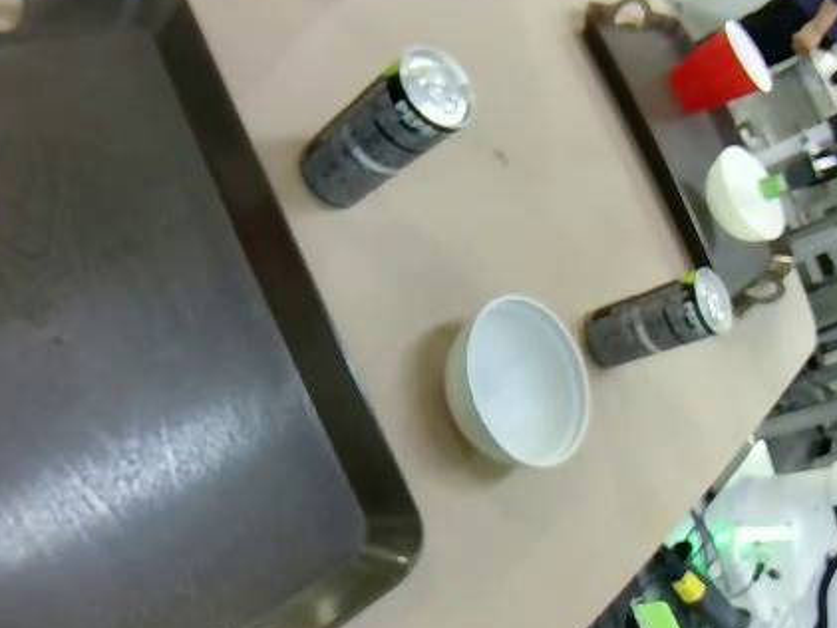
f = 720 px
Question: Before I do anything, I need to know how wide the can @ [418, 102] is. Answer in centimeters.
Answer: Around 4.7 cm, I'd say.

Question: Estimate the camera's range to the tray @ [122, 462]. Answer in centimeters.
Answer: Close to 32.7 cm.

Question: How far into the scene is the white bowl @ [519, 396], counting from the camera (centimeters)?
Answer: Somewhere near 50.2 cm.

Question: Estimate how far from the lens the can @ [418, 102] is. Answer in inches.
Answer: Depth: 14.1 in.

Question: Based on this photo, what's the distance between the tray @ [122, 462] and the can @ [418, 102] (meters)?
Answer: Estimated: 0.234 m.

